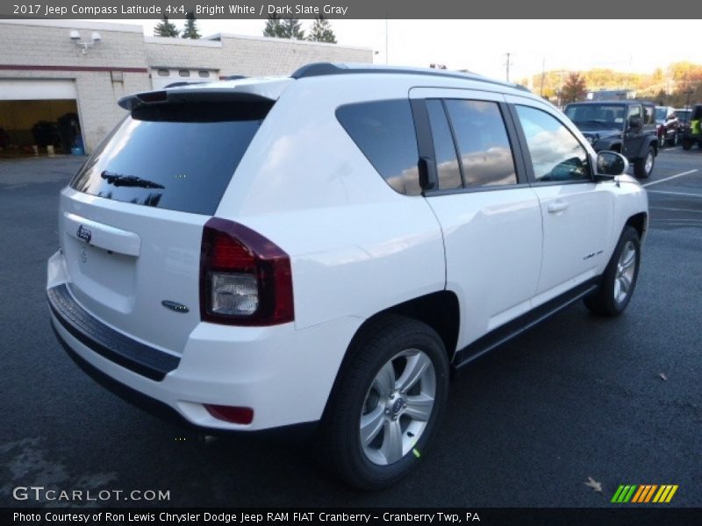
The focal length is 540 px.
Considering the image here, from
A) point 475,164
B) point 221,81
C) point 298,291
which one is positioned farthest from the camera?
point 475,164

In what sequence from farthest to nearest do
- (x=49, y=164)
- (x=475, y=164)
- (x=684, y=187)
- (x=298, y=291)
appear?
(x=49, y=164), (x=684, y=187), (x=475, y=164), (x=298, y=291)

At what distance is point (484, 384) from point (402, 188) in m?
1.75

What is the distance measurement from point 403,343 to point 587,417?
1.50m

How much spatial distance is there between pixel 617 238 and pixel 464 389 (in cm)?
193

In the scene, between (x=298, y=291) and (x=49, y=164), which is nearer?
(x=298, y=291)

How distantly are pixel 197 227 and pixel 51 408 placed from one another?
6.82 feet

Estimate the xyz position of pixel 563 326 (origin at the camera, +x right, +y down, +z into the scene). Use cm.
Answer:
(183, 55, 461)

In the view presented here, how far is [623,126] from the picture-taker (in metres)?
13.4

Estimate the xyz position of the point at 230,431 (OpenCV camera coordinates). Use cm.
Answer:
(-47, 65, 208)

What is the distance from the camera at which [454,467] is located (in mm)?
2773

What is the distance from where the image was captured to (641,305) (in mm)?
5098

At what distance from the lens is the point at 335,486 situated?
2.63 metres

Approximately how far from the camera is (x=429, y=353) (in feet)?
8.79

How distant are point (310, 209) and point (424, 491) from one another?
4.93 ft

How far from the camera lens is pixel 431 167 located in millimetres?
2668

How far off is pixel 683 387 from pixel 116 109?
25.9m

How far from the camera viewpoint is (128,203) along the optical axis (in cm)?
236

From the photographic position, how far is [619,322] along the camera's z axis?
15.4ft

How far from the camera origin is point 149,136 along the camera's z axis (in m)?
2.57

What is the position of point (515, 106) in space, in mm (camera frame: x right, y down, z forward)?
(1052, -1001, 3438)

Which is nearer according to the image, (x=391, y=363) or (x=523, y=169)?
(x=391, y=363)

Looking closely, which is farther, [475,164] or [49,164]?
[49,164]
